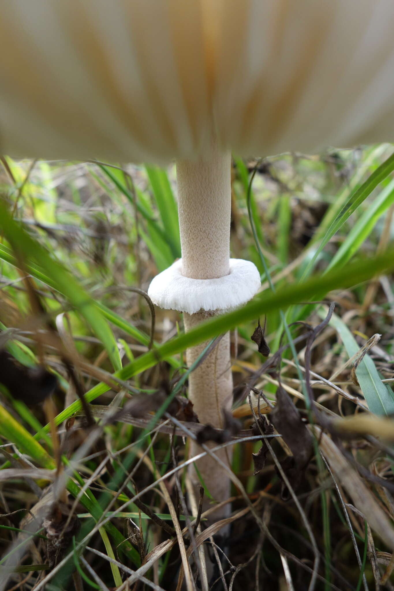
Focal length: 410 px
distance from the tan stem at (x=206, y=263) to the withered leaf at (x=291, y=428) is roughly 2 inches
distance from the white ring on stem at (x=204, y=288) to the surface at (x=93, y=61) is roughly 2 inches
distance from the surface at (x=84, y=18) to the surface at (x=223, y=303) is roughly 3 inches
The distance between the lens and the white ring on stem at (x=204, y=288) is 4 inches.
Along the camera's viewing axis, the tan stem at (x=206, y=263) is 5 inches out.
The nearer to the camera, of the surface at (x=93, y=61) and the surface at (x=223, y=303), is the surface at (x=93, y=61).
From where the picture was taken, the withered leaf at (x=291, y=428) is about 4 inches away.
